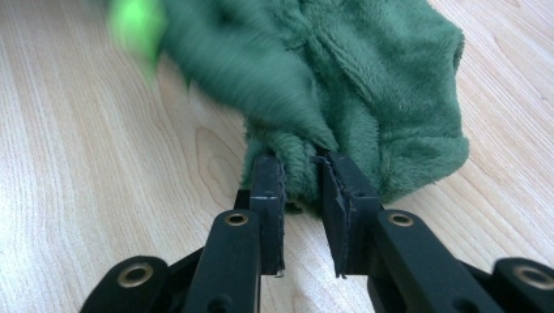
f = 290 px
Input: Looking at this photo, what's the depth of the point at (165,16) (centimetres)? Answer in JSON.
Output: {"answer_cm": 11.9}
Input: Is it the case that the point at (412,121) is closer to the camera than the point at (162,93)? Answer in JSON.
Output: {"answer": true}
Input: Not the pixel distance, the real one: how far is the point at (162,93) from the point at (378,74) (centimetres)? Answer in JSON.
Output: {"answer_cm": 11.8}
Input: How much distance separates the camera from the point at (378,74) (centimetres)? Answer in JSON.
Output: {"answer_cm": 12.5}
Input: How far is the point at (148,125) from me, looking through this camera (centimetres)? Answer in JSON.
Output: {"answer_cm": 15.4}
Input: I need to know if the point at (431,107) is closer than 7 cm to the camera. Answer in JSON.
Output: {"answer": false}
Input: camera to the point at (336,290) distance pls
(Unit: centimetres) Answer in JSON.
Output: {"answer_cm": 12.9}
